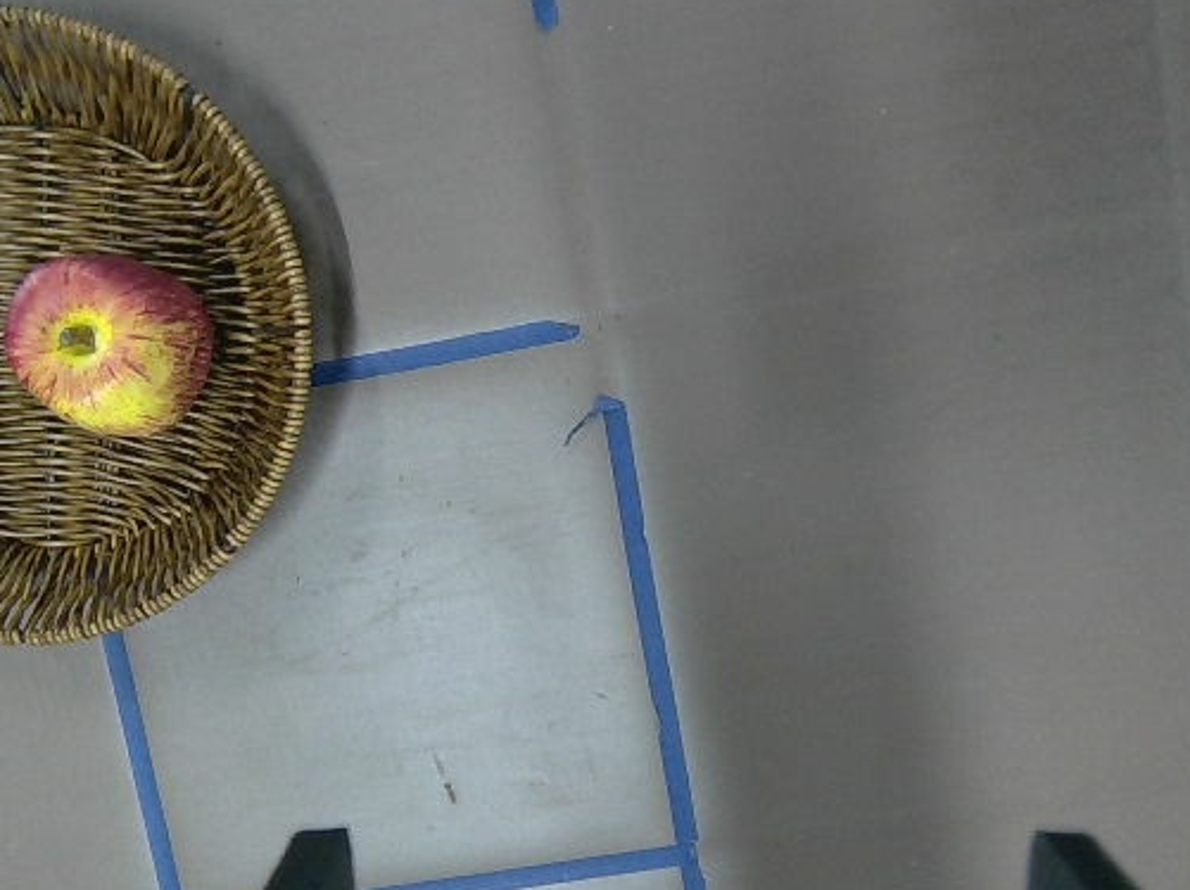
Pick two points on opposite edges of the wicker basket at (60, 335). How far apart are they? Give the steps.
Physical size ≈ 23.9 cm
Edges: (60, 17), (60, 641)
Size in the image = 641 - 17 = 624 px
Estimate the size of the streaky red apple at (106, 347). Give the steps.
Physical size ≈ 6.3 cm
Edges: (80, 426), (135, 262)
Size in the image = √((135 - 80)² + (426 - 262)²) = 173 px
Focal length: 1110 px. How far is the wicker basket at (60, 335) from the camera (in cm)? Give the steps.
Depth = focal length · physical size / size in the image = 1110 · 23.9 / 624 = 42.5 cm
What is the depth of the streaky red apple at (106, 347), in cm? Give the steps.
Depth = focal length · physical size / size in the image = 1110 · 6.3 / 173 = 40.4 cm
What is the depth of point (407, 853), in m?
0.49
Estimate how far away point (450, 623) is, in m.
0.47
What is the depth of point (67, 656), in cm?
48.6
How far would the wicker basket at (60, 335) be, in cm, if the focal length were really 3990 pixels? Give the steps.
Depth = focal length · physical size / size in the image = 3990 · 23.9 / 624 = 152.8 cm
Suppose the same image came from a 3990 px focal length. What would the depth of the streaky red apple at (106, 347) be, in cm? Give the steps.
Depth = focal length · physical size / size in the image = 3990 · 6.3 / 173 = 145.3 cm
